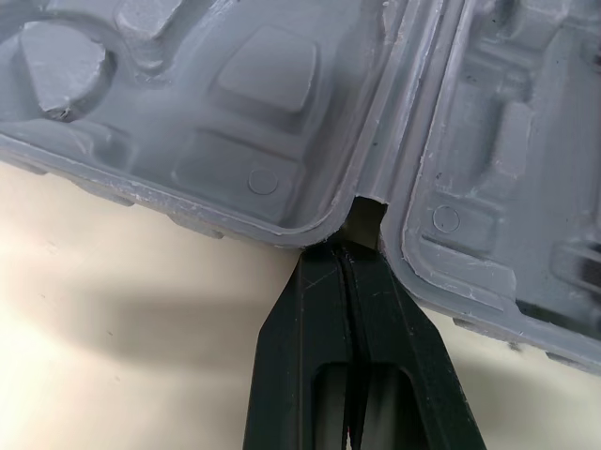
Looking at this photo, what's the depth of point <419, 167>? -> 88 millimeters
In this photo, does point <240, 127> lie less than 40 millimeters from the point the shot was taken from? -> No
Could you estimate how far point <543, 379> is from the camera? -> 97 millimeters
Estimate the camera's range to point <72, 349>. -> 88 millimeters
